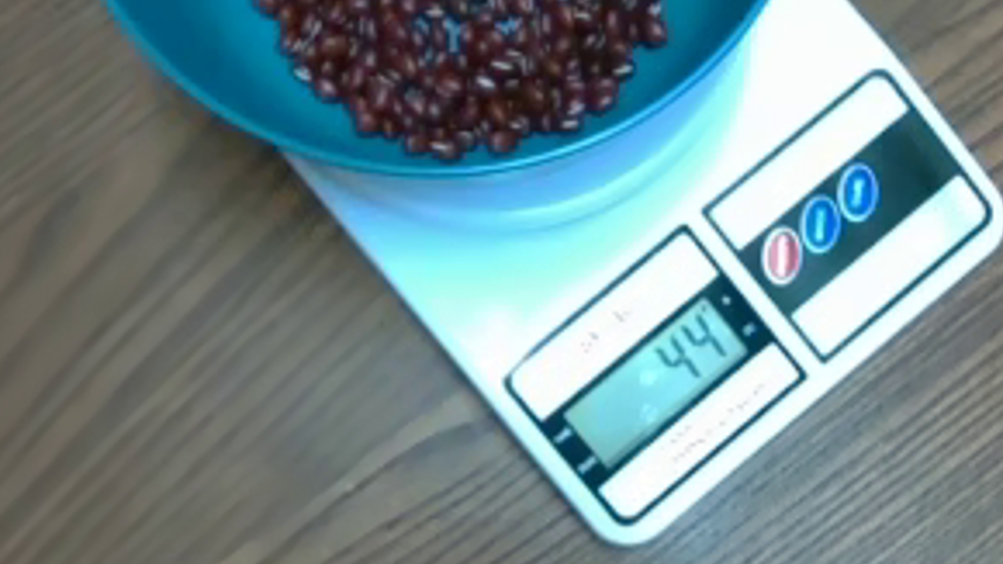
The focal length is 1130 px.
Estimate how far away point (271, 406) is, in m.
0.329
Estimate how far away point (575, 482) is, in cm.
31.3
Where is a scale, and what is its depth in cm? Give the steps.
Pixel: (662, 282)
Opposite edges: (458, 361), (867, 25)
Size in the image = √((867 - 458)² + (361 - 25)²) = 529 px
Physical size ≈ 15.1 cm
Depth = focal length × physical size / size in the image = 1130 × 15.1 / 529 = 32.3 cm
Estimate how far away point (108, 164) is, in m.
0.334
